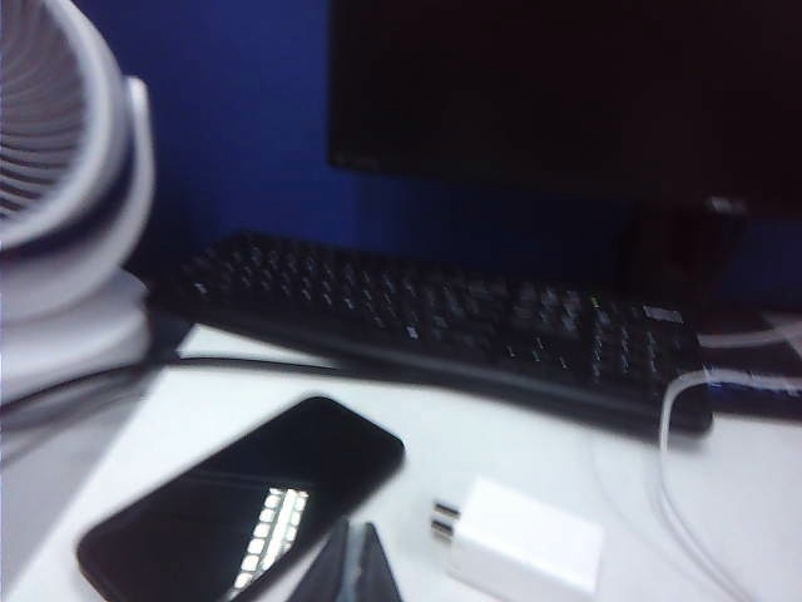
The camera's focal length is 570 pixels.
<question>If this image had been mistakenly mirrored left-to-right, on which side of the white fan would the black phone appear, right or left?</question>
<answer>left</answer>
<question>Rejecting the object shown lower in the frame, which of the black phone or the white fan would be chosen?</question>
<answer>the white fan</answer>
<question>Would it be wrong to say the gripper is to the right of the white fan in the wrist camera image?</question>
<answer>no</answer>
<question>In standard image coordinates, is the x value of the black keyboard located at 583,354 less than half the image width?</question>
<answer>no</answer>
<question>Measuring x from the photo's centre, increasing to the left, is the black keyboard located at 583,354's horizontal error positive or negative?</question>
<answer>negative</answer>
